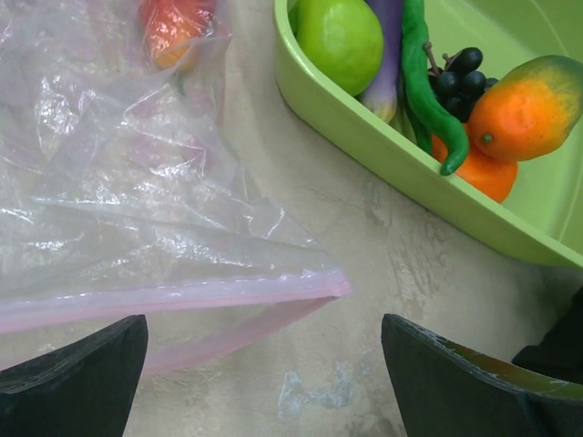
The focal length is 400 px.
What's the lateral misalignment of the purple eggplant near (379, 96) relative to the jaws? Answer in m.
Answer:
0.095m to the right
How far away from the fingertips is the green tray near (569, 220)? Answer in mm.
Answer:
Around 369mm
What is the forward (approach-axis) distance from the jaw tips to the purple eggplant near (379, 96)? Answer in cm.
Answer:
Around 22.2cm
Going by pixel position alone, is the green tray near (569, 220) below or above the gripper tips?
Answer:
Above
